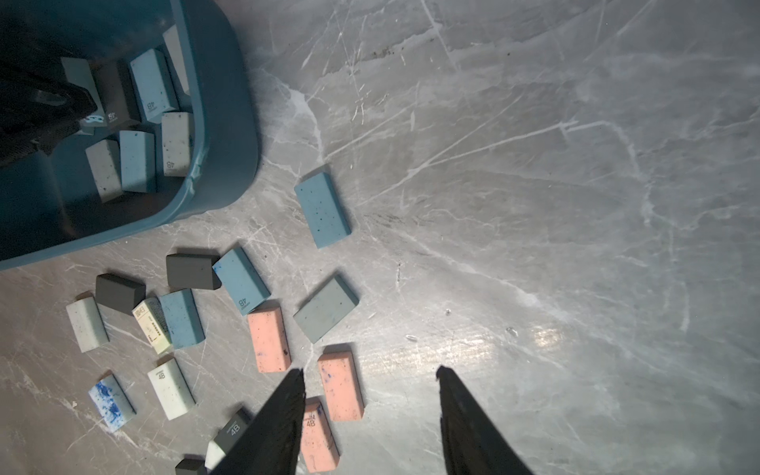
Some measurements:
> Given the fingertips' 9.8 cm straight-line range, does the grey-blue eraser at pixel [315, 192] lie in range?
nope
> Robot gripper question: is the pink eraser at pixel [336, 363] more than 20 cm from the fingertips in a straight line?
nope
